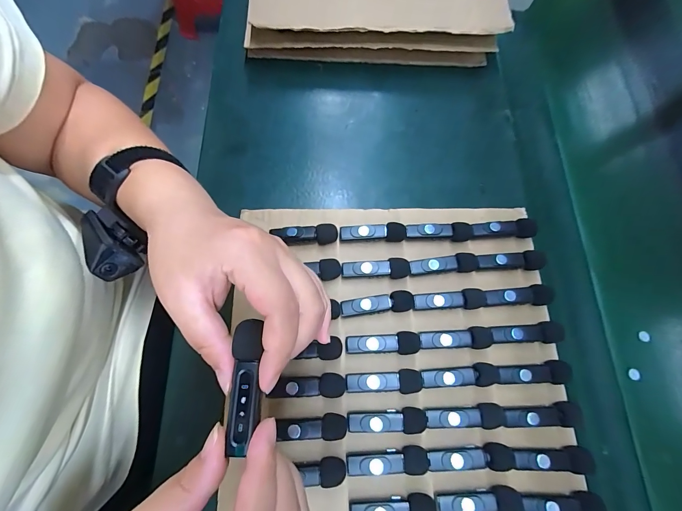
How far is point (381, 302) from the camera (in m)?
0.28
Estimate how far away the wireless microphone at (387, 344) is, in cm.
27.6
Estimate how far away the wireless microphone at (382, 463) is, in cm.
25.0
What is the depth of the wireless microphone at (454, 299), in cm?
29.2
